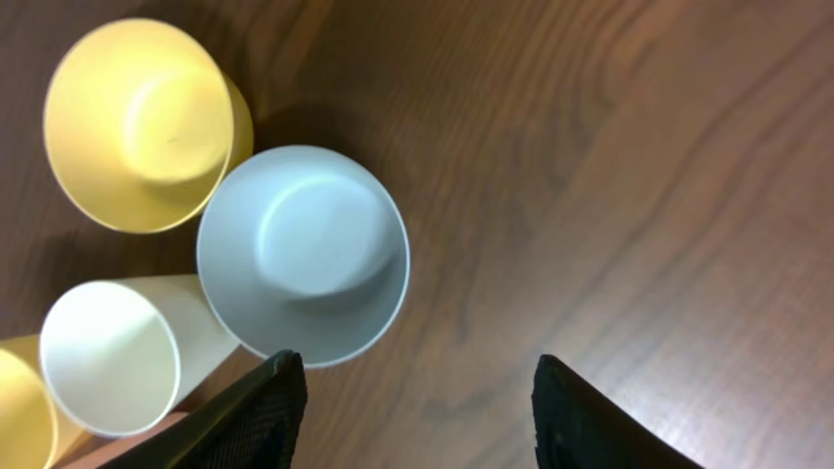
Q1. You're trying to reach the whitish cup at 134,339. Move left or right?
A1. left

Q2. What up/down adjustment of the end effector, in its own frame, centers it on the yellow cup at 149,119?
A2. 2.3 cm up

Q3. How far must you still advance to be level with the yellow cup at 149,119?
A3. ~21.6 cm

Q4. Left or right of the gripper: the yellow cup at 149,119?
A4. left

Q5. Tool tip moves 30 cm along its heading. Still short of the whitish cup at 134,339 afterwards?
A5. no

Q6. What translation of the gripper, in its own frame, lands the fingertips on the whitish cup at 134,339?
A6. 17.1 cm to the left, 9.5 cm down, 13.3 cm forward

